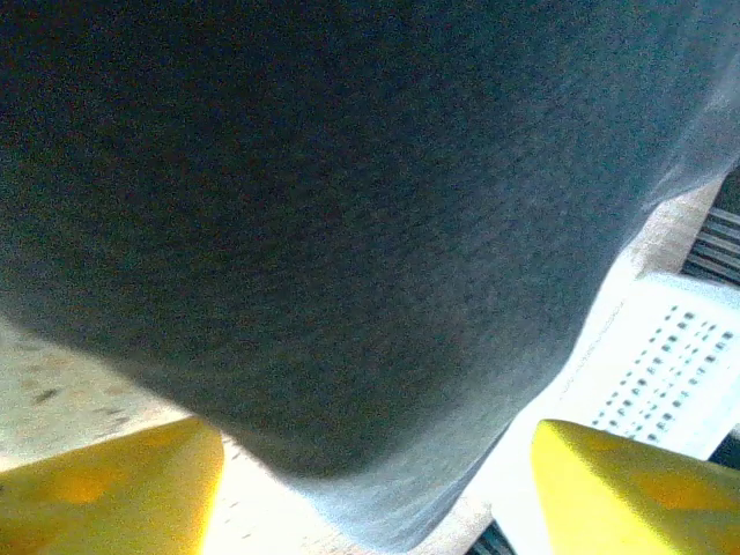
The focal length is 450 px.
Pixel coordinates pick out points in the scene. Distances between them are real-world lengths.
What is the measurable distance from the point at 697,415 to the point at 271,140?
38.2cm

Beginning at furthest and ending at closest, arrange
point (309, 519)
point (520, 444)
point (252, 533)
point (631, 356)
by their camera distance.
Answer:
point (520, 444)
point (631, 356)
point (309, 519)
point (252, 533)

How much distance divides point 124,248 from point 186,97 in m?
0.02

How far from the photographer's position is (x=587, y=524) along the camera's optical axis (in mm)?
71

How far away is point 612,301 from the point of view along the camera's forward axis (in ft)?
1.19

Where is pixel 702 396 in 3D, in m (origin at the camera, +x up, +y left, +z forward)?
(-0.087, -0.243, 0.325)

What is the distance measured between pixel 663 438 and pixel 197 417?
1.226ft

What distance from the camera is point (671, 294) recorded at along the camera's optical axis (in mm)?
354

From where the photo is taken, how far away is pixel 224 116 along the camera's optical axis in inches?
2.38

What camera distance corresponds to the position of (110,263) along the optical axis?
6.2 cm

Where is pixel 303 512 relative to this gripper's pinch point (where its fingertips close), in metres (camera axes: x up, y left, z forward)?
(-0.059, 0.028, 0.084)

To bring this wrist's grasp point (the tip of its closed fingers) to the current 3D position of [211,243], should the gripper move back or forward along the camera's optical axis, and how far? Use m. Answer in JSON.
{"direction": "back", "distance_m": 0.027}

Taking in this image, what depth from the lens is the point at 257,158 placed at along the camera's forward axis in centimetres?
6.4

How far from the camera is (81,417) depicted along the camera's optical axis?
0.09m

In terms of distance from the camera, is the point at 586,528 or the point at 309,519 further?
the point at 309,519

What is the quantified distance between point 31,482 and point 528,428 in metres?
0.39

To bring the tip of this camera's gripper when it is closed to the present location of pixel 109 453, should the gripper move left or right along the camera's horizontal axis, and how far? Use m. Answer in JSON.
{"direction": "left", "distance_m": 0.044}

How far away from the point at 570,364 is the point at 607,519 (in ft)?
1.13

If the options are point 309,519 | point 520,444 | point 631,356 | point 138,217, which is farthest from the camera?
point 520,444

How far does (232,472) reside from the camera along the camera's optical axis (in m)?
0.13

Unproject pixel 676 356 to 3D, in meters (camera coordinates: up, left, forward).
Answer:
(-0.061, -0.237, 0.343)

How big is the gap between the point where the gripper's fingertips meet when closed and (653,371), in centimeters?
34.8

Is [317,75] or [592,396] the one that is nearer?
[317,75]

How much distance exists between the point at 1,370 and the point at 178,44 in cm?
6.0

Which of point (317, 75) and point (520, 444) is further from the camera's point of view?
point (520, 444)

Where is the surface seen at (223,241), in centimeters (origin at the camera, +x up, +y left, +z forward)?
(0.5, 2.2, 6.7)

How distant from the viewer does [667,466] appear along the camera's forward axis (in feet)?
0.23
